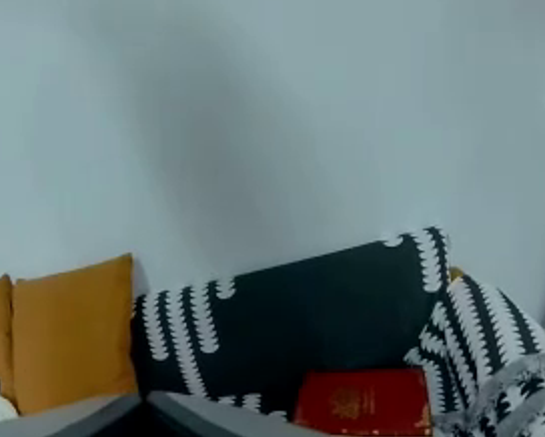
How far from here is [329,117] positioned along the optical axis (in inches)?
26.19

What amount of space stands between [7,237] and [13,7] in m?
0.644

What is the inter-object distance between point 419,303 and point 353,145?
380 mm

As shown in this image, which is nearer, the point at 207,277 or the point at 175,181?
the point at 175,181

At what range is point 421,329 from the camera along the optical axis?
71.6 centimetres

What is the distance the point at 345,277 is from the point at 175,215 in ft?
1.381

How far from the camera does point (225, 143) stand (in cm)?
65.8

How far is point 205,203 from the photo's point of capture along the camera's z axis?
2.275ft

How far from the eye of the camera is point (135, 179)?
656 mm

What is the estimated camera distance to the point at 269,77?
625 millimetres

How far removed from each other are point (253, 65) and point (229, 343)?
25.05 inches

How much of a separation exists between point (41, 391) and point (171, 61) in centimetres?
85.7

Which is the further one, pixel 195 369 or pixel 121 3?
pixel 195 369

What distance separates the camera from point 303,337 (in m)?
0.724

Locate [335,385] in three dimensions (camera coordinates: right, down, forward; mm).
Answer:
(167, 377, 679)

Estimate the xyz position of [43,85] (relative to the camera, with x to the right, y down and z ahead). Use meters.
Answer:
(-0.509, -0.343, 0.551)

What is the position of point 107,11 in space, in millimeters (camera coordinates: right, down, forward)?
(-314, -469, 530)

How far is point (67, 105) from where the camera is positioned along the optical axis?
57.8 centimetres

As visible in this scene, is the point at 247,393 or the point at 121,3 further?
the point at 247,393

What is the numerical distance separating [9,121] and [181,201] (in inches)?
19.92

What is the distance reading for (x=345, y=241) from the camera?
29.62 inches
